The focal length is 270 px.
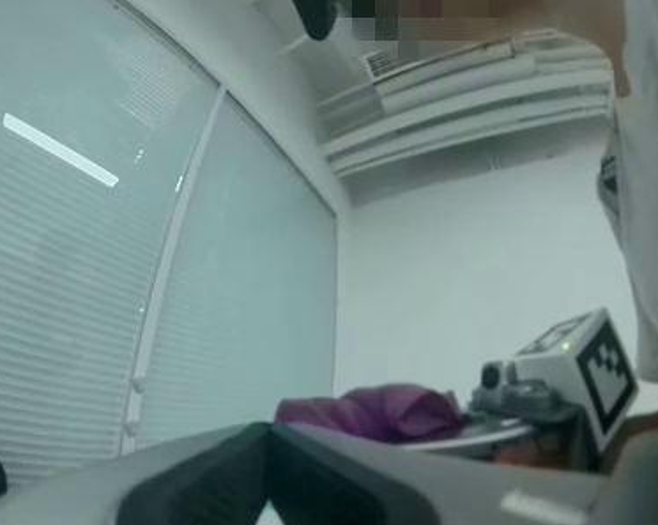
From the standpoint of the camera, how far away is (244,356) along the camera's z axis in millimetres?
870

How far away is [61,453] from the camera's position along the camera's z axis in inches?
11.35

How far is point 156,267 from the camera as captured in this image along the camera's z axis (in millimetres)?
623

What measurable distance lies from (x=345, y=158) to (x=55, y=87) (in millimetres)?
1786

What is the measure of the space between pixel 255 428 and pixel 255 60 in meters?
1.821

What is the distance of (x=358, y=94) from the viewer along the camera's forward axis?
2002 mm

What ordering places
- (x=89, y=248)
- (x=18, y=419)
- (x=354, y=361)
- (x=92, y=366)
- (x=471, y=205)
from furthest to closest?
(x=471, y=205), (x=354, y=361), (x=89, y=248), (x=92, y=366), (x=18, y=419)

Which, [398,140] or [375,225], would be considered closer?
[398,140]

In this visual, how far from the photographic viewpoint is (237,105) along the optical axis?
1133 millimetres

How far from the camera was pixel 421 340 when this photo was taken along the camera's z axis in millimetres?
1492

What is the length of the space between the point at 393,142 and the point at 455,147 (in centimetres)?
66.2

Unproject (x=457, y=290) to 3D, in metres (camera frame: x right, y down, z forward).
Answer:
(0.753, 0.152, 1.568)

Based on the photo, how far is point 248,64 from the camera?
1.276 meters

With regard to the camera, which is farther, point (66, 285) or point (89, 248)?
point (89, 248)

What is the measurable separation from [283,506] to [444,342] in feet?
5.068

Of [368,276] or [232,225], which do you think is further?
[368,276]

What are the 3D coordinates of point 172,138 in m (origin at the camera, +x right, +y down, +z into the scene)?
(-0.492, -0.431, 0.751)

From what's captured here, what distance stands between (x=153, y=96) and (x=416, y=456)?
3.494ft

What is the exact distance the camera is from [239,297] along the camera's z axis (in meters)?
0.903

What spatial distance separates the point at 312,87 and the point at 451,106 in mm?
1120

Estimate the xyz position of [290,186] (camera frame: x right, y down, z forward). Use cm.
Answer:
(-19.1, -41.0, 141.3)

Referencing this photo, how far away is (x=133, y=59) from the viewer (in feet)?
2.099

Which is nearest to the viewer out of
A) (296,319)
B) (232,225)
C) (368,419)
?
(368,419)
